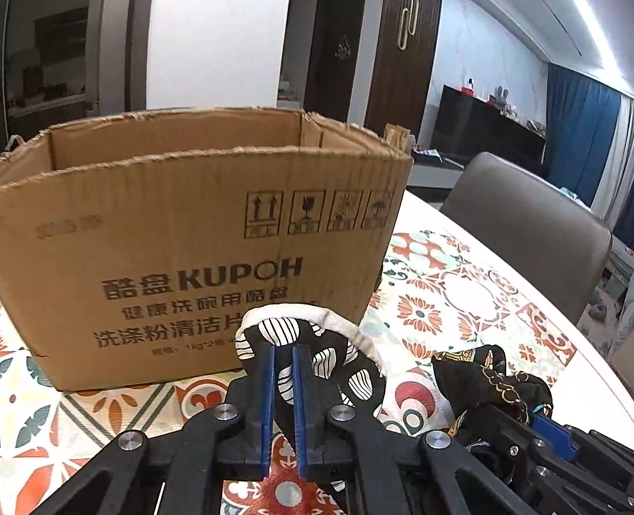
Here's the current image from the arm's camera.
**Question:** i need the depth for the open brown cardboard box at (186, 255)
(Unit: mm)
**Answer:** 131

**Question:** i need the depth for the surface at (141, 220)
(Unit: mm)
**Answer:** 112

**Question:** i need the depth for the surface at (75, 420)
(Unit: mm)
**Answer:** 134

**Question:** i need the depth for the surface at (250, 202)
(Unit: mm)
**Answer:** 131

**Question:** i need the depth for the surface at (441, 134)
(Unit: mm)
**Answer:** 2716

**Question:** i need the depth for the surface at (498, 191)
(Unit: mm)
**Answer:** 545

